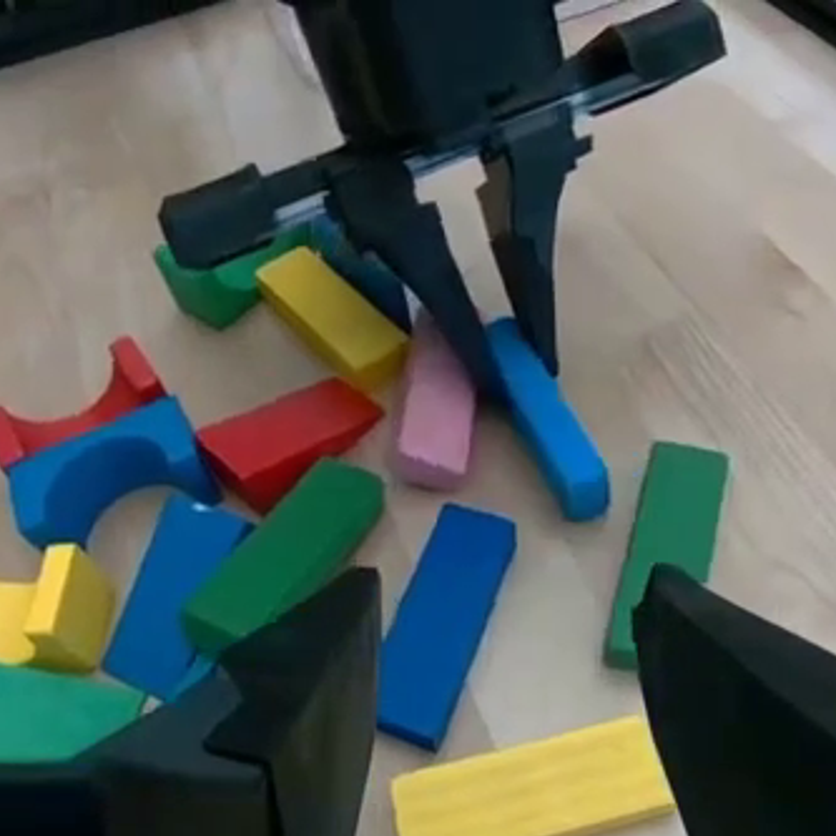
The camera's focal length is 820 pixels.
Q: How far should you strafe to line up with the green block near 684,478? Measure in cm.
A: 6.5 centimeters to the right
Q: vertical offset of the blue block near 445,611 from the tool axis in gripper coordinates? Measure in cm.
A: 7.2 centimeters down
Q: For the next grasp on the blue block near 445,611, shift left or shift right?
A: left
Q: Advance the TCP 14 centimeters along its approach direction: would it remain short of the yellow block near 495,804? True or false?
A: false
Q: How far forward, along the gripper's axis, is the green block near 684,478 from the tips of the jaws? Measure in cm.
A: about 14.2 centimeters
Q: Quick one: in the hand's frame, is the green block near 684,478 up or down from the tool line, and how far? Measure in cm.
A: 4.1 centimeters down
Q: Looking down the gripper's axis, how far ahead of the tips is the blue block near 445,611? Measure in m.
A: about 0.114 meters
